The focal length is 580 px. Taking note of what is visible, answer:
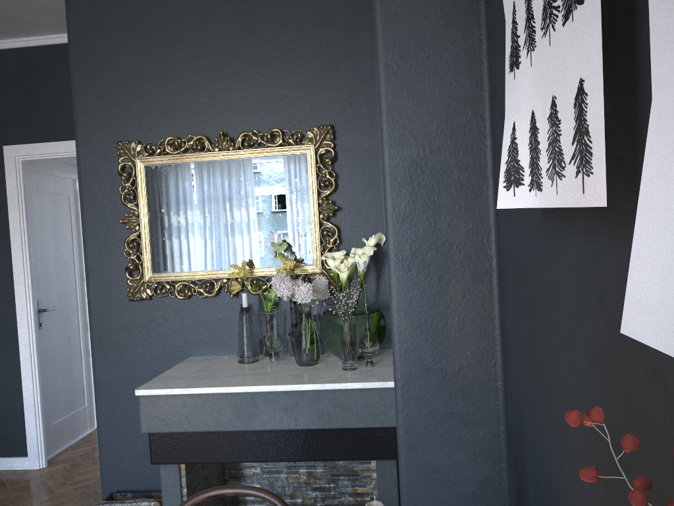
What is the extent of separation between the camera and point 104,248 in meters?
2.85

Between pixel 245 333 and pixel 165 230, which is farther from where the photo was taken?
pixel 165 230

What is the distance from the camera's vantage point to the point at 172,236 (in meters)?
2.79

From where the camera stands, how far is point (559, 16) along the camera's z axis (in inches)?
23.7

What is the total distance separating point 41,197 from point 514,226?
4077 mm

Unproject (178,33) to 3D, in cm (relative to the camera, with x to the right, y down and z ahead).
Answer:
(-75, -108, 277)

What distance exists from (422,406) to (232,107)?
1.76 meters

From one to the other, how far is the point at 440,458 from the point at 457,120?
0.94 metres

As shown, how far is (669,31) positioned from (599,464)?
0.67 m

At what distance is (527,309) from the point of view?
1.26 m

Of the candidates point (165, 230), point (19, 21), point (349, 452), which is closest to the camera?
point (349, 452)

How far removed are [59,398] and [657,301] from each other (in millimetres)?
4879

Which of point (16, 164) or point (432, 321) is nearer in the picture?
point (432, 321)

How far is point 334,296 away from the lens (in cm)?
275

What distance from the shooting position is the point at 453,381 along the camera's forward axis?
63.8 inches

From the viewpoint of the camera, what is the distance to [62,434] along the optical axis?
14.8 feet

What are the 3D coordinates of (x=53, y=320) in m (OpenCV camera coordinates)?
(-2.18, 0.45, 4.49)

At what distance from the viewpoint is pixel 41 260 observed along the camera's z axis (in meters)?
4.38

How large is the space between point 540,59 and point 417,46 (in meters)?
0.97

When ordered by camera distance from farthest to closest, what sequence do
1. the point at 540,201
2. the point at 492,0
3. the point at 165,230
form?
the point at 165,230 > the point at 492,0 > the point at 540,201

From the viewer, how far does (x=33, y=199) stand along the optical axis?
4.31 metres

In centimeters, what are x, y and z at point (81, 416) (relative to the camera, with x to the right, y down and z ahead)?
(-210, 127, 479)
